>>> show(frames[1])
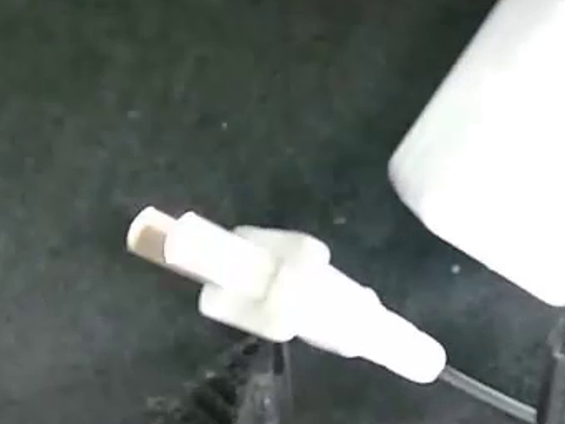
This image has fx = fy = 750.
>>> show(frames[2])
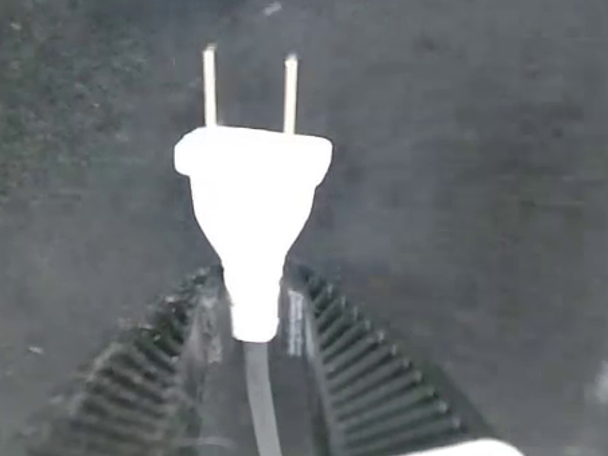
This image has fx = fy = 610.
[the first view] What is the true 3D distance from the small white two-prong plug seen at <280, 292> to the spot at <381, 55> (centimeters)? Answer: ~3.7 cm
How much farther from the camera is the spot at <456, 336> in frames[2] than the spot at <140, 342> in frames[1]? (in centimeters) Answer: 2.6 cm
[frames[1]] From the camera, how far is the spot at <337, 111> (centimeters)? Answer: ~11.1 cm
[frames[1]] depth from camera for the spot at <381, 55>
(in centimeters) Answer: ~10.8 cm
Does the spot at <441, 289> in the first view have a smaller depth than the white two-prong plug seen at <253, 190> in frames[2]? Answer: nope
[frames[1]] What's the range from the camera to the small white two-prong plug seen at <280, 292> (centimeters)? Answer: ~10.5 cm
